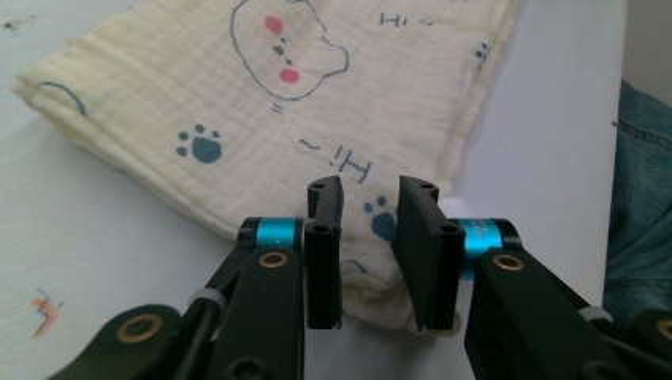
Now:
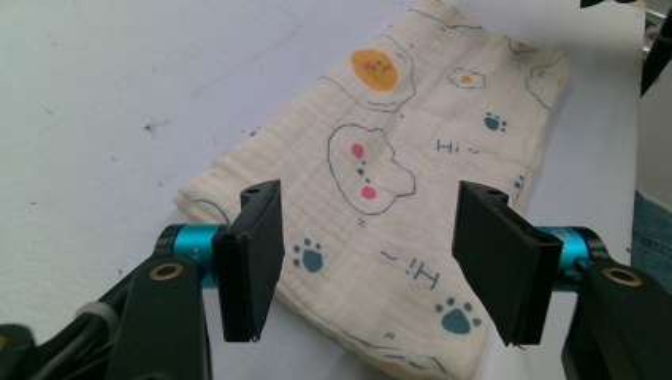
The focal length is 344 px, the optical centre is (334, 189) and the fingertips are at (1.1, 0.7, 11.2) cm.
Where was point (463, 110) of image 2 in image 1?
out of view
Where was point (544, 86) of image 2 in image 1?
out of view
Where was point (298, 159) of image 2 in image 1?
[190, 33]
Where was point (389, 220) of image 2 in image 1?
[312, 105]
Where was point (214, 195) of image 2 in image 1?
[63, 76]
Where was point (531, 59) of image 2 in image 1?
out of view
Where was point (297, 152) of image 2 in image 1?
[188, 26]
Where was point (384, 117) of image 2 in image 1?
out of view
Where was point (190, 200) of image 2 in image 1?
[33, 86]
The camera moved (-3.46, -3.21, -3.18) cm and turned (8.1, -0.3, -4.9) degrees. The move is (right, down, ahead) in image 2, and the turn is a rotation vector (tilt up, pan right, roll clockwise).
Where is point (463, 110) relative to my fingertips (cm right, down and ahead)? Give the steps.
Same point in image 1: out of view, so can't triangulate
Estimated depth ≈ 24.4 cm
Right of the camera = (x - centre x) · depth / focal length = (463 - 334) · 24.4 / 344 = 9.2 cm
Down from the camera = (y - centre y) · depth / focal length = (110 - 189) · 24.4 / 344 = -5.6 cm
Offset = (right, down, depth) - fingertips = (9.2, -5.6, 24.4) - (1.1, 0.7, 11.2) = (8.1, -6.3, 13.2) cm
Between the fingers? no
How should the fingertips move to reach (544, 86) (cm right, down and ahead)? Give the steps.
Same point in image 1: out of view, so can't triangulate
Estimated depth ≈ 26.8 cm
Right of the camera ≈ 16.5 cm
Down from the camera ≈ -8.1 cm
Offset = (right, down, depth) - fingertips = (16.5, -8.1, 26.8) - (1.1, 0.7, 11.2) = (15.4, -8.8, 15.6) cm
Between the fingers? no
